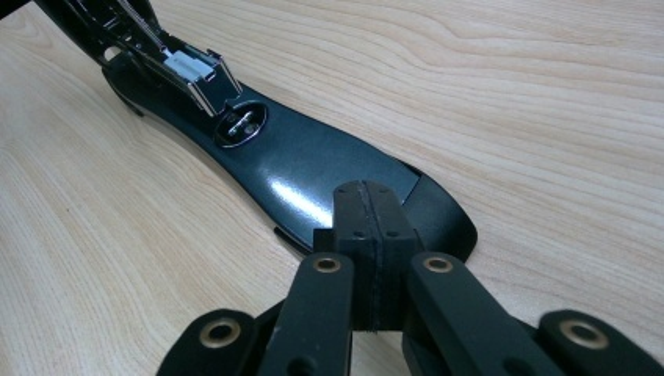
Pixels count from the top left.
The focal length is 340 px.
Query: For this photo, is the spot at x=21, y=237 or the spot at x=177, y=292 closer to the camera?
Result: Pretty sure it's the spot at x=177, y=292.
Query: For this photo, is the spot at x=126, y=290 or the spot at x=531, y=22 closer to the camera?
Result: Pretty sure it's the spot at x=126, y=290.
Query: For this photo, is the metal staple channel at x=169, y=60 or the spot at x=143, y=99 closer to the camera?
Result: Pretty sure it's the metal staple channel at x=169, y=60.
